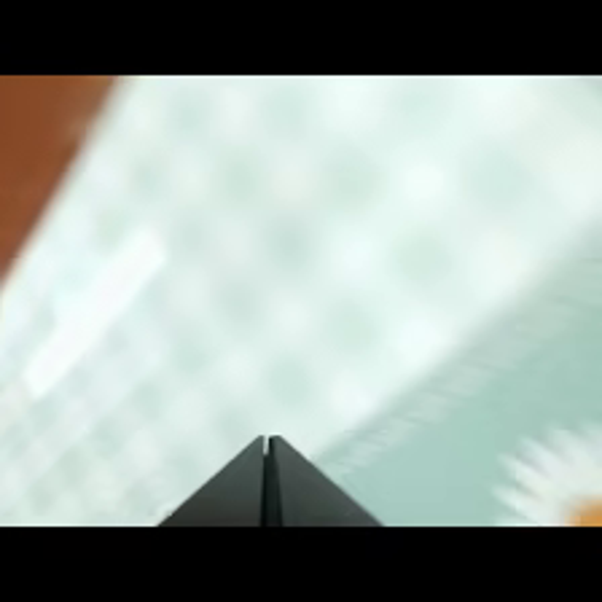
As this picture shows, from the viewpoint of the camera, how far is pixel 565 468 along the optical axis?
0.41 meters

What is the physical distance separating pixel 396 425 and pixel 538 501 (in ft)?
0.36

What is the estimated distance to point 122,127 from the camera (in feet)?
2.00

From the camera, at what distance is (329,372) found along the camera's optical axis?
50.5cm

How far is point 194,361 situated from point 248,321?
0.241 feet

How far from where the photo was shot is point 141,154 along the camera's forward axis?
23.62 inches

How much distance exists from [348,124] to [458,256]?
136 millimetres

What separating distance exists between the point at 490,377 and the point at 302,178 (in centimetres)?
21.8

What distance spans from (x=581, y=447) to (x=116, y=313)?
1.449 feet

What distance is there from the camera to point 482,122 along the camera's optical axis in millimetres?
432

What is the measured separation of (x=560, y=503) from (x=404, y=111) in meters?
0.30

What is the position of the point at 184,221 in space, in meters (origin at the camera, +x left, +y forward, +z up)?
(0.073, 0.585, 0.107)

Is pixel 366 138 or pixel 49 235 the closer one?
pixel 366 138

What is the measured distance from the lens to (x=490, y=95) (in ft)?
1.41

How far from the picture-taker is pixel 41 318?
2.324 ft

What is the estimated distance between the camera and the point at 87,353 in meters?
0.67

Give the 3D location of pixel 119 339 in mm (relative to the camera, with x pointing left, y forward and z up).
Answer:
(147, 641, -6)

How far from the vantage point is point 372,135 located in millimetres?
474

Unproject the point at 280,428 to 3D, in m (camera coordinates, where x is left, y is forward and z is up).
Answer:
(-0.017, 0.532, -0.081)
